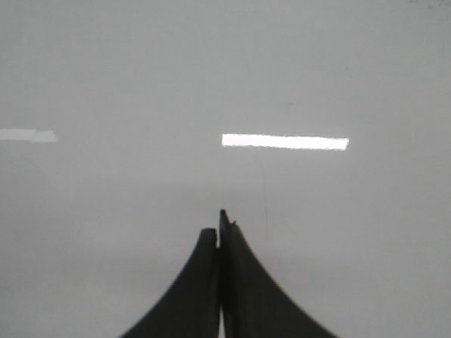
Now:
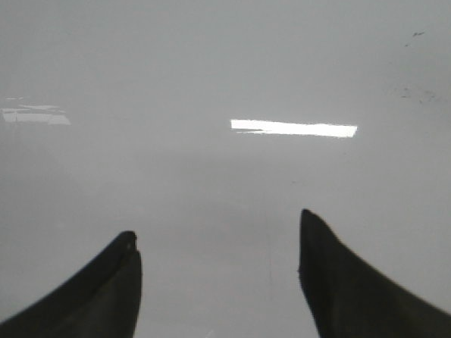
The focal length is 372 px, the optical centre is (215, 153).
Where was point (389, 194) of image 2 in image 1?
[400, 110]
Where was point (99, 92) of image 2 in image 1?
[66, 7]
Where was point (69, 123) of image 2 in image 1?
[31, 44]
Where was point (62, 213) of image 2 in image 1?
[23, 149]
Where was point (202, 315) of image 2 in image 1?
hidden
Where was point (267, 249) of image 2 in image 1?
[261, 180]
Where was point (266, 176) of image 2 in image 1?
[258, 97]
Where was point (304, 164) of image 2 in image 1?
[301, 80]
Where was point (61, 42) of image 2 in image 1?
out of view
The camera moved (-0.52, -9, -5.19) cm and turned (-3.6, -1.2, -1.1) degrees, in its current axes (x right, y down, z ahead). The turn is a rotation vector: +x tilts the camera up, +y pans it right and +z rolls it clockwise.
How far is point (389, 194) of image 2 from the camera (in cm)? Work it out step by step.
Match in image 1: (400, 110)
Lens distortion: small
Corrected for the turn = (400, 110) rotated by (3.6, 1.2, 1.1) degrees = (413, 89)
Parallax in y = 89 - 194 = -105 px
Pixels from centre = 89 - 153 = -64 px
Depth = (focal length * move down - pixels from centre * move ahead) / parallax = (372 * (-9) - (-64) * (-5.19)) / (-105) = (-3348 - 332.16) / (-105) = -3680.16 / (-105) = 35.0 cm
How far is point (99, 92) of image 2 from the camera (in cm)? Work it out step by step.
Match in image 1: (66, 7)
Lens distortion: small
Corrected for the turn = (66, 7) rotated by (3.6, 1.2, 1.1) degrees = (74, -22)
Parallax in y = -22 - 92 = -114 px
Pixels from centre = -22 - 153 = -175 px
Depth = (focal length * move down - pixels from centre * move ahead) / parallax = (372 * (-9) - (-175) * (-5.19)) / (-114) = (-3348 - 908.25) / (-114) = -4256.25 / (-114) = 37.3 cm
